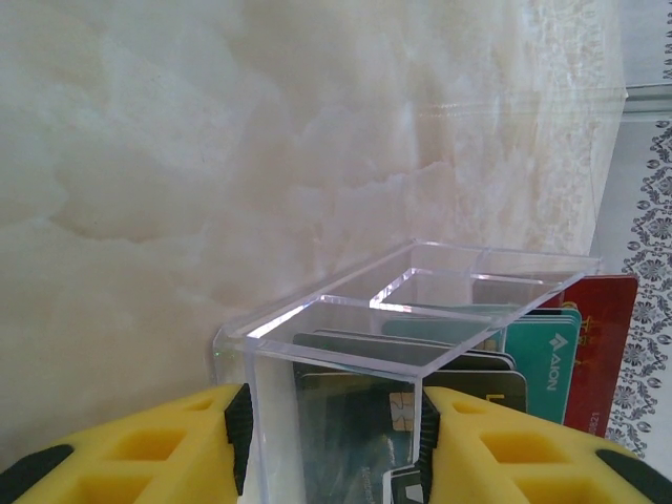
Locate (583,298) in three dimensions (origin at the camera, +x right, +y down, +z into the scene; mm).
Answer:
(83, 14, 133)

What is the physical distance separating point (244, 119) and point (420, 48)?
0.274ft

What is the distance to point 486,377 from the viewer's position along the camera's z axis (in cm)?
9.6

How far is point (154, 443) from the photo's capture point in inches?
2.83

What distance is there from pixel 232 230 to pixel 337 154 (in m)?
0.04

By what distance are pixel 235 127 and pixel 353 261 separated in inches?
2.42

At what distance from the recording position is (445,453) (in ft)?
0.23

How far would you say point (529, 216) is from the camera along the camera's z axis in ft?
0.96

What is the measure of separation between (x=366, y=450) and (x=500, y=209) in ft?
0.58

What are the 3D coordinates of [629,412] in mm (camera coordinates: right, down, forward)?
(412, 215, 559)

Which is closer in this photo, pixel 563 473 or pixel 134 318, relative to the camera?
pixel 563 473

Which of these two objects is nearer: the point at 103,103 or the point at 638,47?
the point at 103,103

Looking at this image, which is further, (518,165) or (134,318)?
(518,165)

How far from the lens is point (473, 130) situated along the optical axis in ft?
0.63

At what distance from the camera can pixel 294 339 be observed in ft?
0.38

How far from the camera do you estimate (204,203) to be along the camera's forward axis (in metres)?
0.09

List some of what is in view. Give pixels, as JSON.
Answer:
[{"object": "small clear plastic box", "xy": [347, 315]}]

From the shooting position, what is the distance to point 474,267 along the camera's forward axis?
0.21 meters
